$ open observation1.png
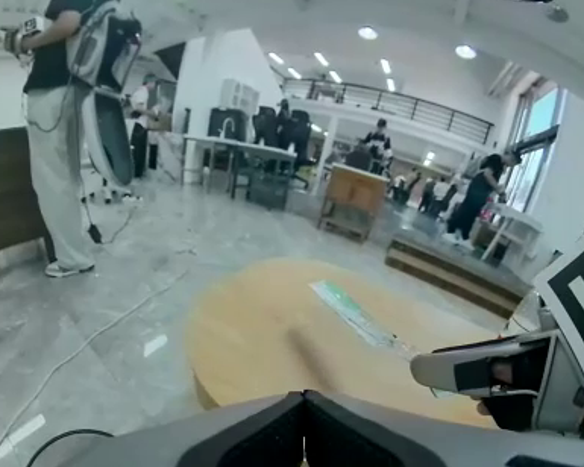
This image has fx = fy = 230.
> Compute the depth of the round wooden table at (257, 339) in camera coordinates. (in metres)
0.31
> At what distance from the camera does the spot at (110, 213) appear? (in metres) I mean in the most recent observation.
1.84
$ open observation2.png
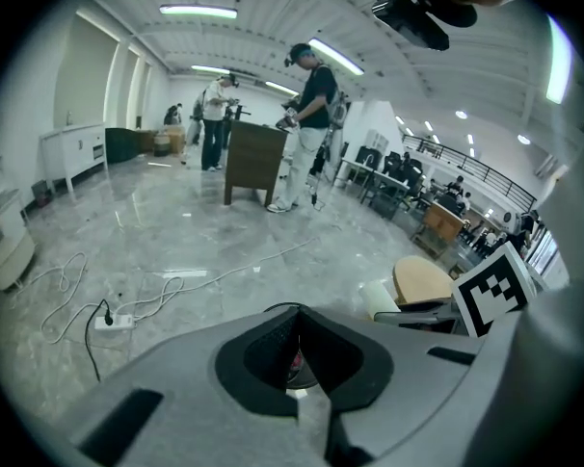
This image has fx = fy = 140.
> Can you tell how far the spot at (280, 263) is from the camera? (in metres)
0.90
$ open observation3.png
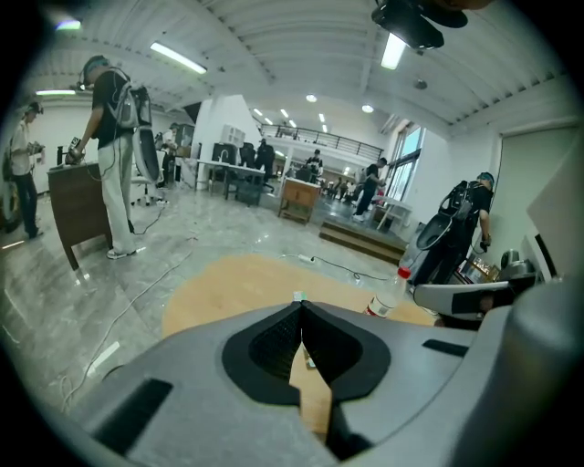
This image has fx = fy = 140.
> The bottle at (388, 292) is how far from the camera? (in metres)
0.29
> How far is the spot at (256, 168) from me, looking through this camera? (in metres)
3.33
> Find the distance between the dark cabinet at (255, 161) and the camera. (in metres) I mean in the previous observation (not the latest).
1.16
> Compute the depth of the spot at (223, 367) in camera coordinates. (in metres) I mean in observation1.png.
0.25
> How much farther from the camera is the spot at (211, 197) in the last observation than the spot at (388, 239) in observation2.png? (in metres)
0.94
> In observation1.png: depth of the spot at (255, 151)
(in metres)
2.94
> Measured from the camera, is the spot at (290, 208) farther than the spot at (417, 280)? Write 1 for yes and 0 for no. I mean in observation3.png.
1
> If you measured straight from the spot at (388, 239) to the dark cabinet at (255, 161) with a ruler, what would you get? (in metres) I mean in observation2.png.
1.87
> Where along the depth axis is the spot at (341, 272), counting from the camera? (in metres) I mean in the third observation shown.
1.46
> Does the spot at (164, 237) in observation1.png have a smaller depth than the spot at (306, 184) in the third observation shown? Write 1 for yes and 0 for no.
1
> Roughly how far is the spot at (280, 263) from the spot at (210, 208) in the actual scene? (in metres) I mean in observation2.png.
0.82
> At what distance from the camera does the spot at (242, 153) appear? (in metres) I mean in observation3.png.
3.19
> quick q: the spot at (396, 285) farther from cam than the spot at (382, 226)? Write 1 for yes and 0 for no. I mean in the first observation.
0
